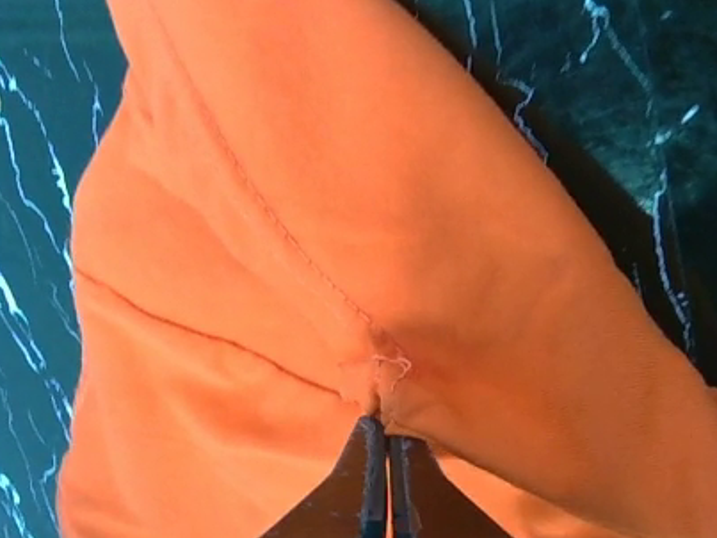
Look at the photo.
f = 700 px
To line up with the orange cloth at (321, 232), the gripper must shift left.
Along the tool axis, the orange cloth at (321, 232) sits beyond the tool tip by 1.4 in.
